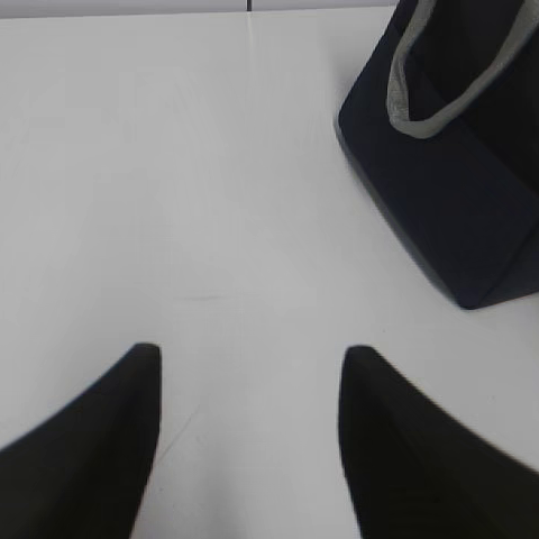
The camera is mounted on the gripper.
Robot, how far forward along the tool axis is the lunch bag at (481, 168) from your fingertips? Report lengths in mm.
About 267mm along the axis.
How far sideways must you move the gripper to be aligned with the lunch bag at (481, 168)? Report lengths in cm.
Roughly 15.5cm right for the lunch bag at (481, 168).
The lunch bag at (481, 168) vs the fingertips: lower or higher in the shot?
In the shot, the lunch bag at (481, 168) appears higher than the fingertips.
